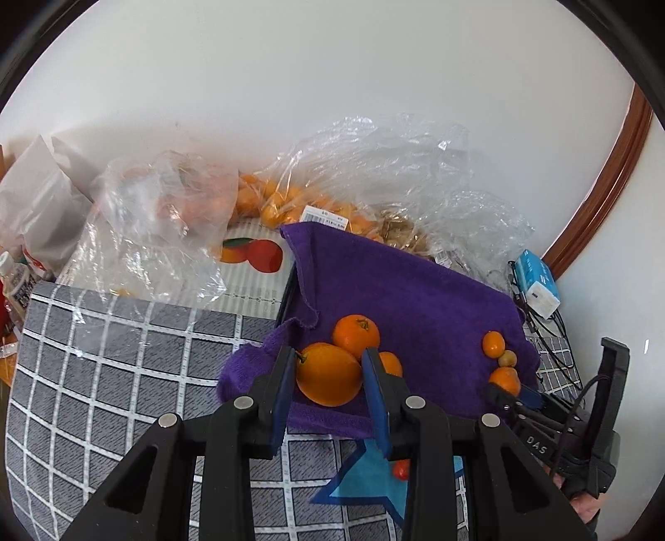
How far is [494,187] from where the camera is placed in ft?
1.236

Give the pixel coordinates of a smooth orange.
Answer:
(328, 374)

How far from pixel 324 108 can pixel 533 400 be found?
442mm

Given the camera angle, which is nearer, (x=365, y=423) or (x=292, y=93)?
(x=365, y=423)

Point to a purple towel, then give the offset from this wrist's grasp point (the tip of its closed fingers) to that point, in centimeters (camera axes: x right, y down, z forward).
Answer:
(415, 286), offset (11.1, -3.8, 18.3)

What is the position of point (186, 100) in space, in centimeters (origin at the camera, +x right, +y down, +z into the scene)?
(-20.1, -26.9, 24.6)

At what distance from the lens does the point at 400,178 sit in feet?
1.092

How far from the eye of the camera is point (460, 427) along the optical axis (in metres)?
0.065

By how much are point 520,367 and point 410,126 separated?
13.41 inches

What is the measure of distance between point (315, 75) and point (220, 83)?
0.129 m

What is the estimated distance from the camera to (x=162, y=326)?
7.36 inches

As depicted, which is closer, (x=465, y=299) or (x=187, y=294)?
(x=187, y=294)

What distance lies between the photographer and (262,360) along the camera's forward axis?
0.163m

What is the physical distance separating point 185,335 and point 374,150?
309mm

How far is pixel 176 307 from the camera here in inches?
7.88

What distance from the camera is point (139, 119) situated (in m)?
0.245

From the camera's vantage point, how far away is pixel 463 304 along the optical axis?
323mm

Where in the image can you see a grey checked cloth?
[104, 354]

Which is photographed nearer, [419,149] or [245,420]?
[245,420]

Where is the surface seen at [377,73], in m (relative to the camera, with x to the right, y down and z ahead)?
(0.065, -0.289, 0.248)
